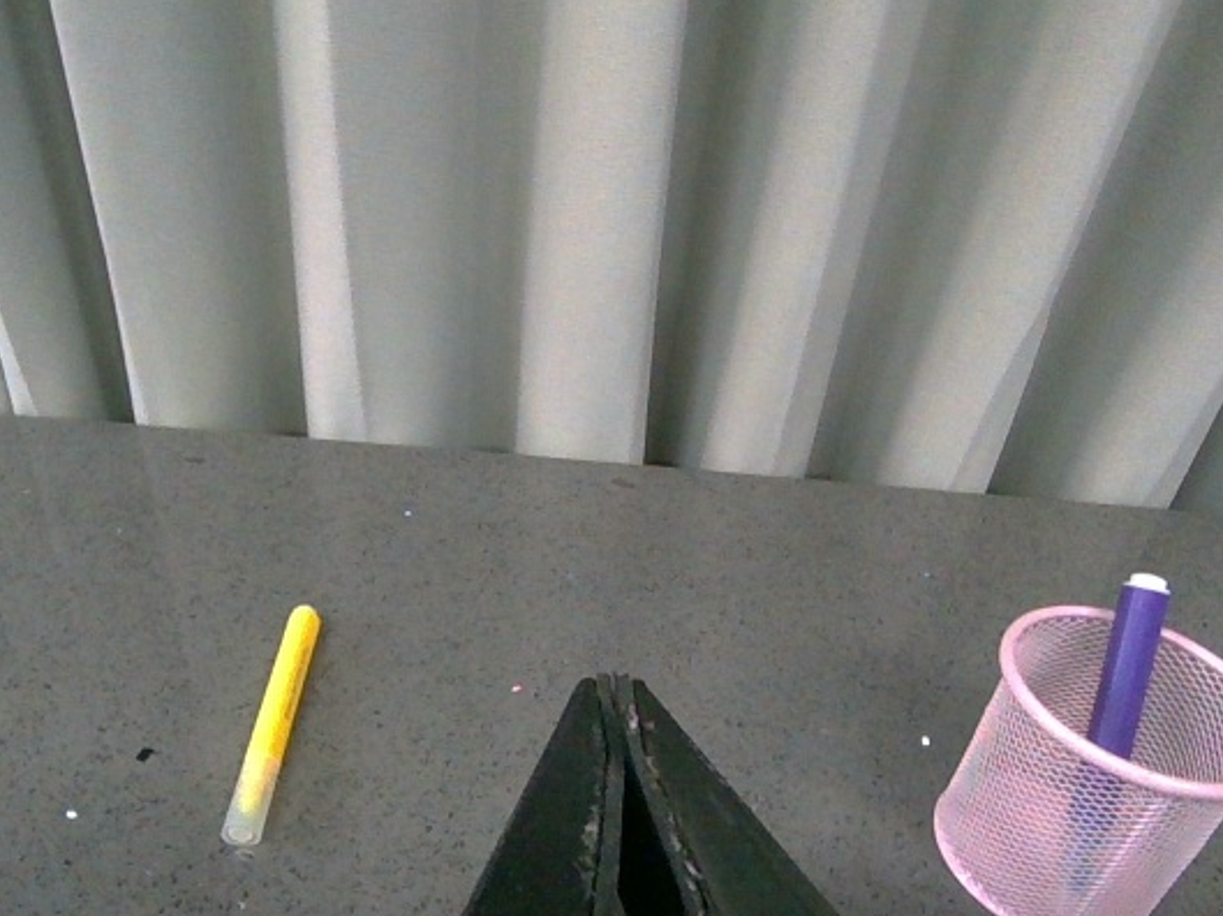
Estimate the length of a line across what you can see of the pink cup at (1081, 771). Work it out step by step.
True size ~ 12.7 cm
Edge pixels: (976, 901), (1189, 639)
Size in pixels = sqrt((1189 - 976)**2 + (901 - 639)**2) = 338 px
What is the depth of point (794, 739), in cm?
42.5
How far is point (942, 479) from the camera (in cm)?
62.7
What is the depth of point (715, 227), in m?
0.572
